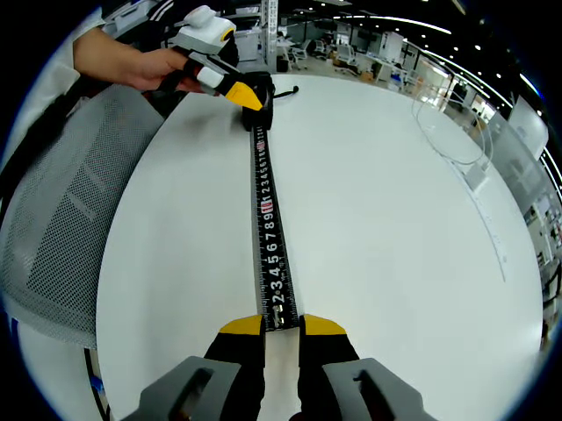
Of the point at (x=193, y=233) and the point at (x=378, y=166), which lies nearer to the camera?
Answer: The point at (x=193, y=233)
Could you estimate how far the point at (x=420, y=308) is from the camera?
Answer: 0.123 m
Give the 3D distance separating the point at (x=193, y=233) and the case at (x=261, y=99).
Answer: 0.200 m
Seen from the camera, which is farther off, the case at (x=261, y=99) or the point at (x=353, y=344)?
Answer: The case at (x=261, y=99)
The point at (x=361, y=241): more than 0.11 m from the lens or not? Answer yes or no.
Answer: Yes
